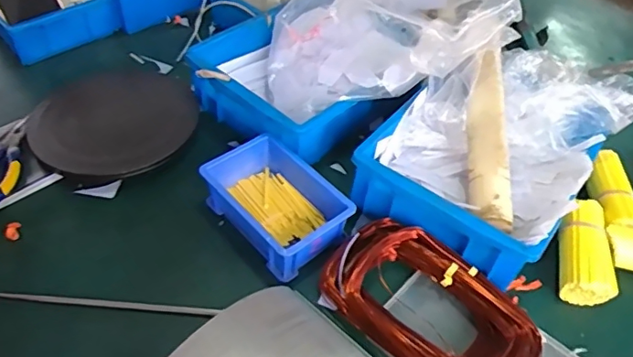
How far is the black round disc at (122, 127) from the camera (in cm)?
65.4
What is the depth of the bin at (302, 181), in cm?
55.0
